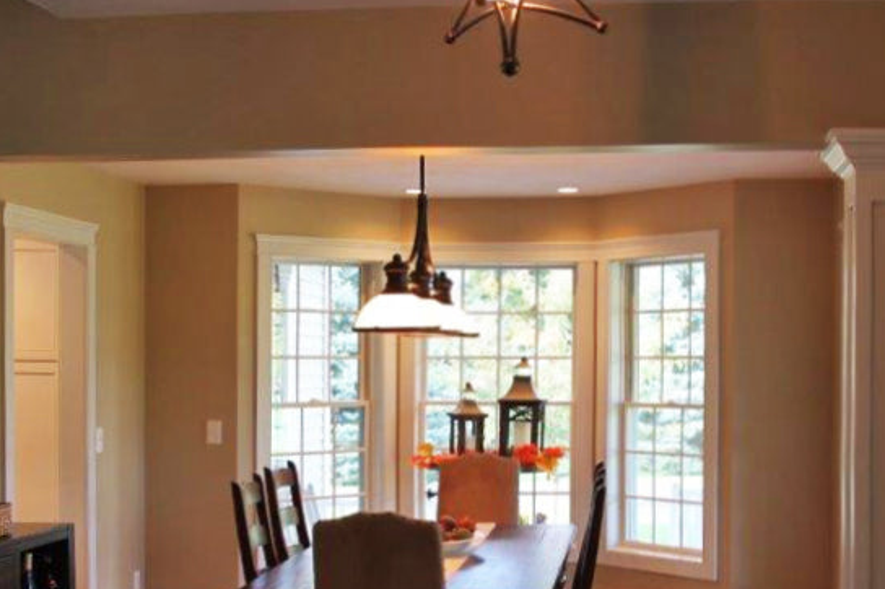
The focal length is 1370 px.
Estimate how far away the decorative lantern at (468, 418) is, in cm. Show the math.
Endpoints: (467, 381), (469, 452)
Real size ≈ 39.0 cm
Apparent size = √((469 - 467)² + (452 - 381)²) = 71 px
Depth = focal length · real size / apparent size = 1370 · 39.0 / 71 = 752.5 cm
